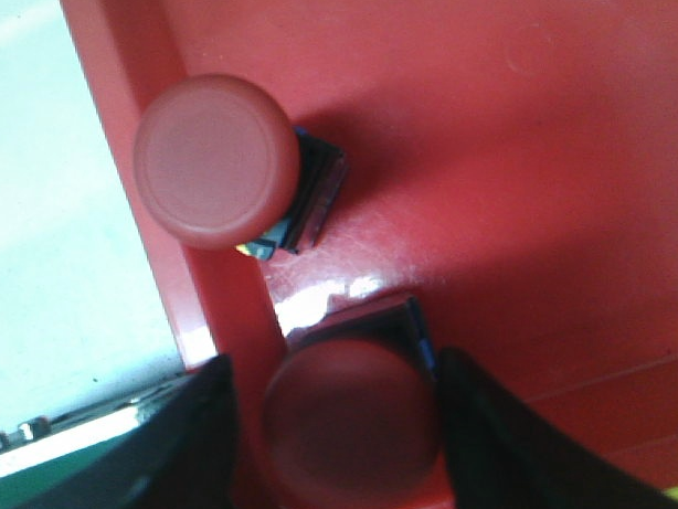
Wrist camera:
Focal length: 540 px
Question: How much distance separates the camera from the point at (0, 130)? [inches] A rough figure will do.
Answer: 8 in

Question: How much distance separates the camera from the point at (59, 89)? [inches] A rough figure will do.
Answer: 8 in

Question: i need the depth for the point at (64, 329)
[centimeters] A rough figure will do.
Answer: 21 cm

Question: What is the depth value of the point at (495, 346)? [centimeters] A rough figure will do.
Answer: 18 cm

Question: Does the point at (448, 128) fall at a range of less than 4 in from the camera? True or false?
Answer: False

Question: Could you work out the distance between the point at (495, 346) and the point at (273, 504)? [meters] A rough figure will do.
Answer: 0.09 m

